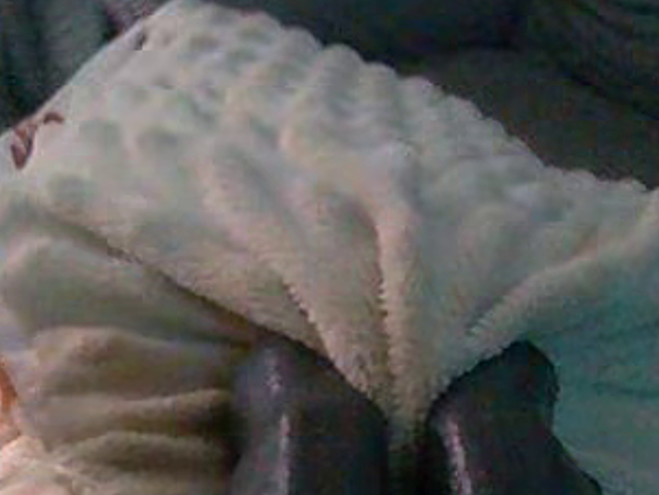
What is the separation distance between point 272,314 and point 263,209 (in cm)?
2.0

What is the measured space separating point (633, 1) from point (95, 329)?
3.369 ft

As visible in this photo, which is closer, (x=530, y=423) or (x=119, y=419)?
(x=530, y=423)

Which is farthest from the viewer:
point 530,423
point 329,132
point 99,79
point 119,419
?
point 99,79

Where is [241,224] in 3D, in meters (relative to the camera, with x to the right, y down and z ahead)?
(-0.011, -0.003, 0.110)

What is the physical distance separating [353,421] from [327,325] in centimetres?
1.8

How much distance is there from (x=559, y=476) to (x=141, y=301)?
58mm

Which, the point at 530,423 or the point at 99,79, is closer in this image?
the point at 530,423

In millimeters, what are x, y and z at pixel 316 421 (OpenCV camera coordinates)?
(-1, 15, 74)

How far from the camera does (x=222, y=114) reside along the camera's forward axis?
0.510 feet

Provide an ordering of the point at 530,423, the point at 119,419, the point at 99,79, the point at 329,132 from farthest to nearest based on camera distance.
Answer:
1. the point at 99,79
2. the point at 329,132
3. the point at 119,419
4. the point at 530,423

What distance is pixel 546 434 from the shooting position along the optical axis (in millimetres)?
75

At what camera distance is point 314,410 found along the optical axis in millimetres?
75

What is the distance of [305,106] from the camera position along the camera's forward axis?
0.523 ft

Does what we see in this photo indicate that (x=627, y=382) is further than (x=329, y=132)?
No

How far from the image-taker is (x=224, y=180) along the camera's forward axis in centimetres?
12.2

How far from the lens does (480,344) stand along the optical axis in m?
0.090

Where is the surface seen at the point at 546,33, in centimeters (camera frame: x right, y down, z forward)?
(26.1, -25.4, 110.1)

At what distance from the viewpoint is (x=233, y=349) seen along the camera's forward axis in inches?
4.03

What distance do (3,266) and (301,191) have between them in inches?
1.60

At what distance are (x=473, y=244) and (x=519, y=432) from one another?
35mm

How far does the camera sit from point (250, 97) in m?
0.166

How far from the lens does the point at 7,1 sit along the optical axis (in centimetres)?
112.2
